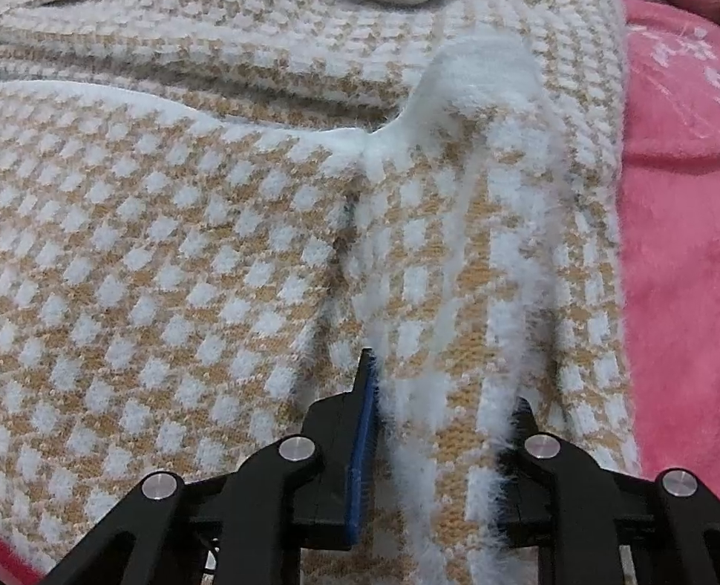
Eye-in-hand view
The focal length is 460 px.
How far does the spot at [220, 56] sit from the spot at [583, 275]? Report lengths in mm. Answer in JSON.
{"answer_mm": 150}

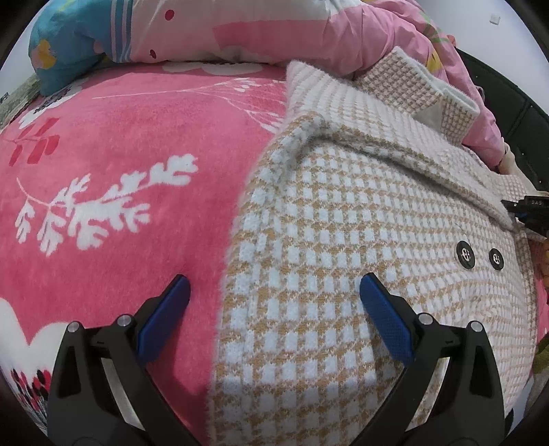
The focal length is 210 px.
How far does the spot at [164, 293] sit from the spot at [176, 221]? Report lengths in mm. Answer in JSON.
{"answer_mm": 38}

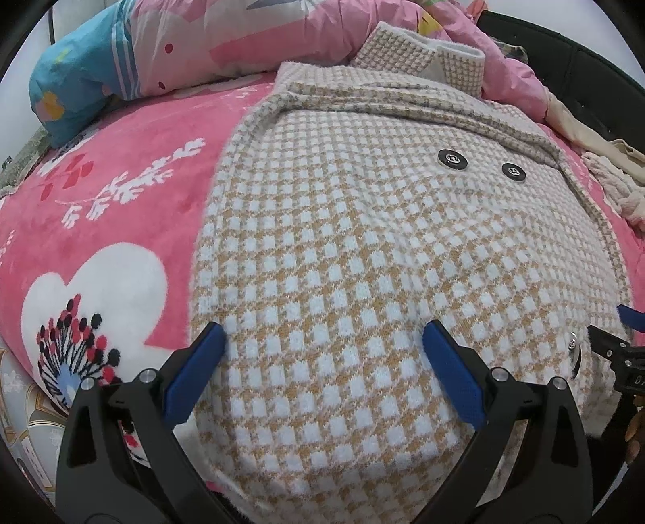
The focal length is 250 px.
How far does the spot at [374, 73] sit from the spot at [492, 248]? Report lengths in mm. Answer in JSON.
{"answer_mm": 272}

